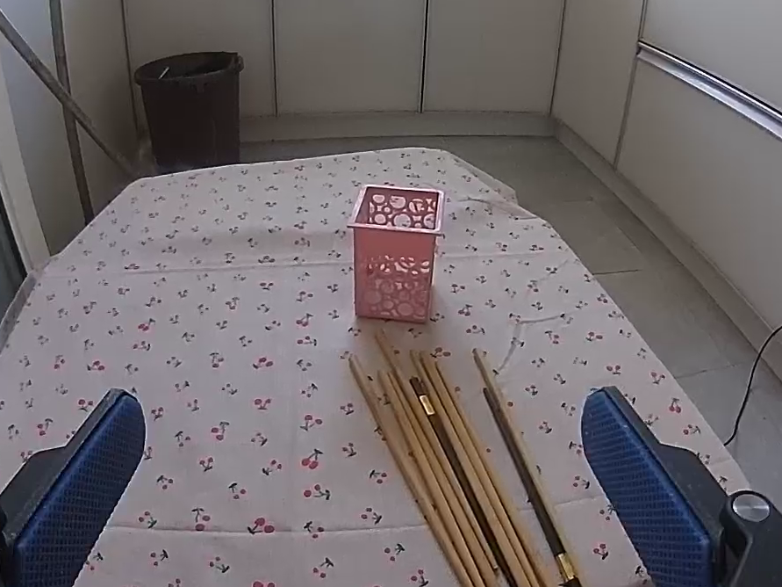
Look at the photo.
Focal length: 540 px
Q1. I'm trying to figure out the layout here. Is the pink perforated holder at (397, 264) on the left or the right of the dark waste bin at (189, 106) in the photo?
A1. Right.

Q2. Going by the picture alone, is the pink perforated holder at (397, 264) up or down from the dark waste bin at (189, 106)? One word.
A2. Down.

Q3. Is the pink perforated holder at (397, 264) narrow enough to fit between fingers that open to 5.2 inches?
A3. Yes.

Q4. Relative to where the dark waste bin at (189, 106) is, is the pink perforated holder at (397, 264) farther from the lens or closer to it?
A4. Closer.

